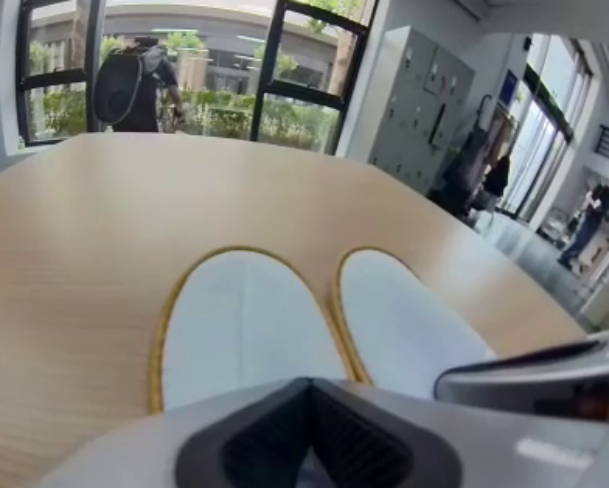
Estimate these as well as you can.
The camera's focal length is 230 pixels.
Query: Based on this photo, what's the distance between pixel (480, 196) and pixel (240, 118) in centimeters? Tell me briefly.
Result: 313 centimeters
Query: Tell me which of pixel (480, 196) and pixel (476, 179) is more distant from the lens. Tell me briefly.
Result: Pixel (480, 196) is deeper.
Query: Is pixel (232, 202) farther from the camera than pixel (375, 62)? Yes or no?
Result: no
